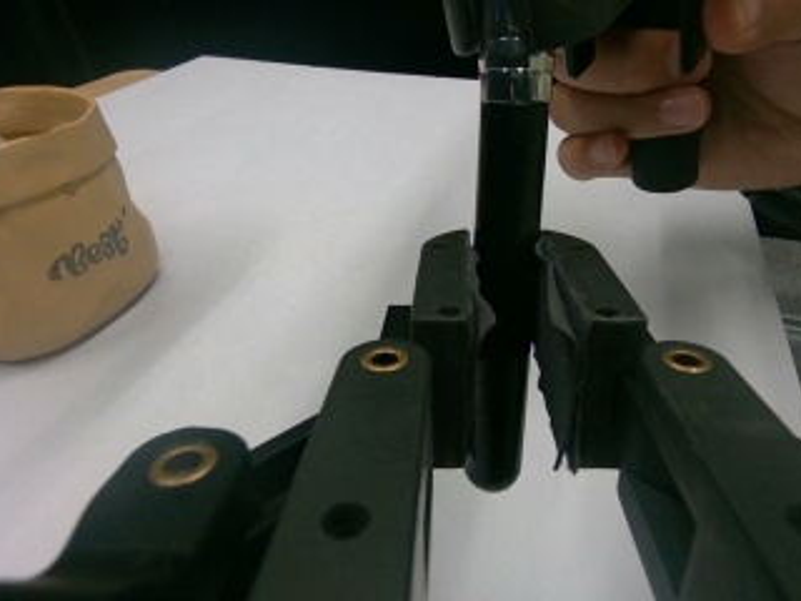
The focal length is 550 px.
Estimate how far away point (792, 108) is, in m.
0.189
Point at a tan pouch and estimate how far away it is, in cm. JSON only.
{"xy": [31, 226], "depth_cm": 18.4}
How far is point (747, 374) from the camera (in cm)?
20.7
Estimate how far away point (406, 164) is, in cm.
35.6
